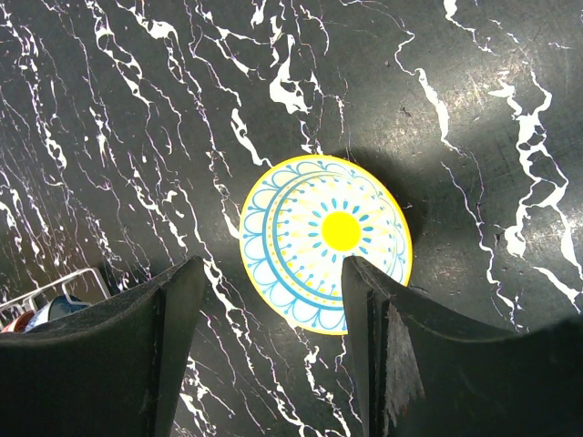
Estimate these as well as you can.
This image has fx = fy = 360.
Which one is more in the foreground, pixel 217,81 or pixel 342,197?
pixel 342,197
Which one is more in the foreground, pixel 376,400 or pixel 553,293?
pixel 376,400
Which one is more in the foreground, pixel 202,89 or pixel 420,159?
pixel 420,159
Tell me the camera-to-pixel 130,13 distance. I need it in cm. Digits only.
32.8
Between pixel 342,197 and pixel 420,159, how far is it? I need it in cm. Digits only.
5.9
